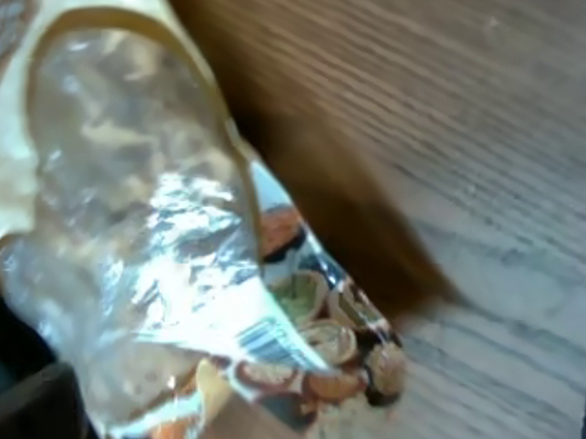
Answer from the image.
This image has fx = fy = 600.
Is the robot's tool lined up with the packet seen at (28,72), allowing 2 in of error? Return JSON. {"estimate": false}
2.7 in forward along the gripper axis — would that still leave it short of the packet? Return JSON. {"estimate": true}
